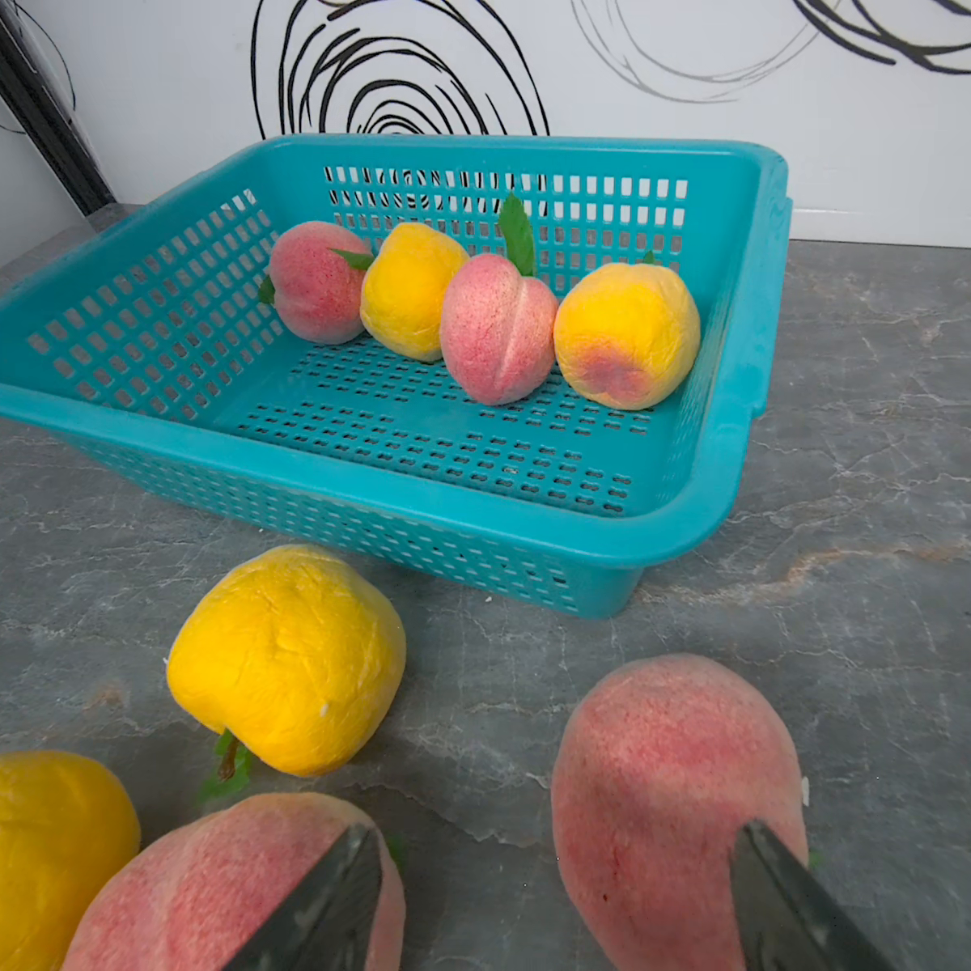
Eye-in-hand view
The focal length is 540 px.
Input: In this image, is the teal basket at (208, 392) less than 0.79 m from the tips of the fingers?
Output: yes
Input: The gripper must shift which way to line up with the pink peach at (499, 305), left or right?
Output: left
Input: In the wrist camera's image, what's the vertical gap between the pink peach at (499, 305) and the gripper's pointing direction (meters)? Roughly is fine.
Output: up by 0.04 m
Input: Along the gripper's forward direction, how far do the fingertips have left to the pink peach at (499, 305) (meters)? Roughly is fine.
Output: ~0.23 m
